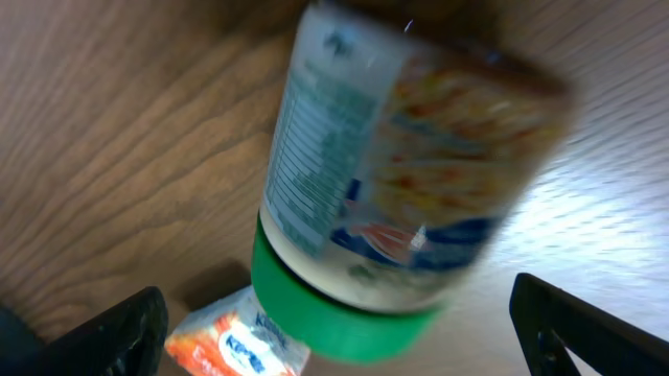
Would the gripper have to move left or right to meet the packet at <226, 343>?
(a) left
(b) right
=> a
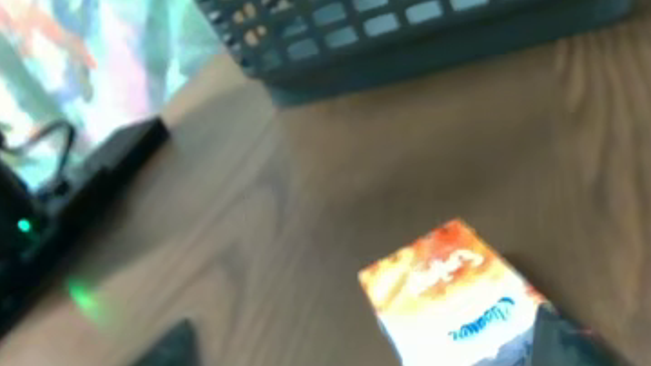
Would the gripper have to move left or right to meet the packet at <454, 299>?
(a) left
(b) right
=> b
